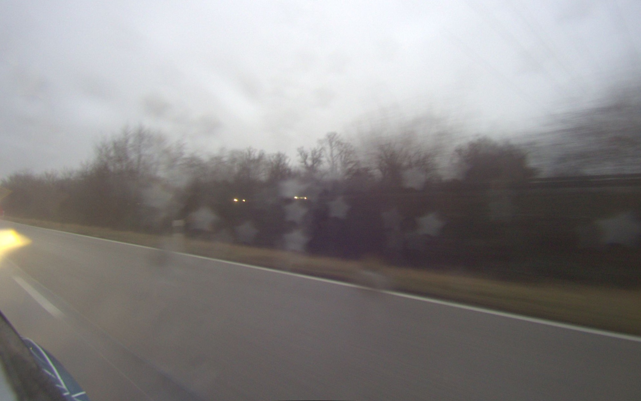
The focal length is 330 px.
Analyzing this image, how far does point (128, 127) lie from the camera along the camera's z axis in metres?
32.8

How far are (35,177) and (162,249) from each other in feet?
207

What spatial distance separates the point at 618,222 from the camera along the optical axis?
354 inches

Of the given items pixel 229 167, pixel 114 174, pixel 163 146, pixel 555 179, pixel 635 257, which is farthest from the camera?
pixel 163 146

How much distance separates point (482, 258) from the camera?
9.34 metres

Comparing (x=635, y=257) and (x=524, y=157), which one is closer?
(x=635, y=257)

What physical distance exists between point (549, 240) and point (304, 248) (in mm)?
7944

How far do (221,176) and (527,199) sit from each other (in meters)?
14.2

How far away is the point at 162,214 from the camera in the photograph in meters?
22.6

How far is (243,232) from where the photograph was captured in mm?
15863

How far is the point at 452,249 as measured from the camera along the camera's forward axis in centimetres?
973

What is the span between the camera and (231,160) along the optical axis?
72.4ft

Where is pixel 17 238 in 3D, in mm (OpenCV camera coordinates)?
(-15057, 1919, 16827)

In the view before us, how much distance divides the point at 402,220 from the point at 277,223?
19.4 ft

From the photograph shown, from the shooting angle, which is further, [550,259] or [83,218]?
[83,218]

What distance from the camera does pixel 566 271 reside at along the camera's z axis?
24.9ft

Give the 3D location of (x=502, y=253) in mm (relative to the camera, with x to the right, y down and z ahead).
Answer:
(5056, 1416, 8985)

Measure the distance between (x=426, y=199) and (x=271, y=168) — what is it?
9713mm

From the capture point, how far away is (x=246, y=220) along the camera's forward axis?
51.5 ft

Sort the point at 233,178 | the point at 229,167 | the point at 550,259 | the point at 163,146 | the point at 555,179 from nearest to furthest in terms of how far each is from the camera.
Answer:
the point at 550,259 < the point at 555,179 < the point at 233,178 < the point at 229,167 < the point at 163,146

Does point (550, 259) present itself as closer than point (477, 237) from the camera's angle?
Yes

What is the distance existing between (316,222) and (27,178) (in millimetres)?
65180

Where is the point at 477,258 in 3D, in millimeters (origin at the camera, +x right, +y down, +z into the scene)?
(4468, 1590, 9181)
